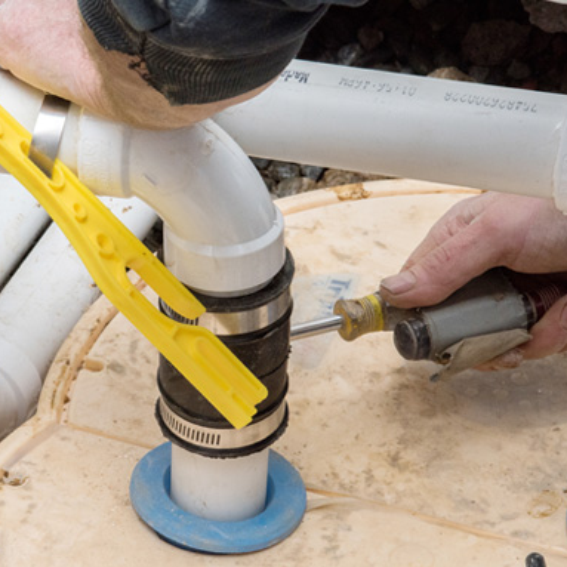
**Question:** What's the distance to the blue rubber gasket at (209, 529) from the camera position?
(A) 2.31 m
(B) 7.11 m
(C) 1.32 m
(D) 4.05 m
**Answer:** (C)

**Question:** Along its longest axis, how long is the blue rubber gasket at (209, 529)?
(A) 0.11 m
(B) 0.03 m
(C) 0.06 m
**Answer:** (A)

